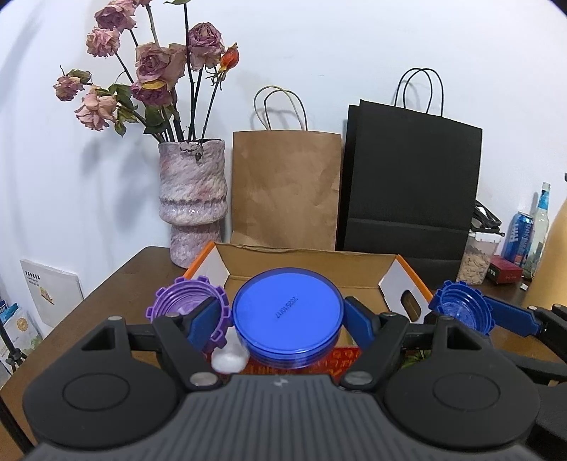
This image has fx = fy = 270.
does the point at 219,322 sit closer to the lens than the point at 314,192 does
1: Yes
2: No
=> 1
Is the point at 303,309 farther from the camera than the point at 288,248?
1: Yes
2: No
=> 2
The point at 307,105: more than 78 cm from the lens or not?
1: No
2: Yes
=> 1
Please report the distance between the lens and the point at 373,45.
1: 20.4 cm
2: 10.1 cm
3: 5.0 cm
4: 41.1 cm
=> 4
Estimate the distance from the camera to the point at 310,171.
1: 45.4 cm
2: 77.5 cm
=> 1
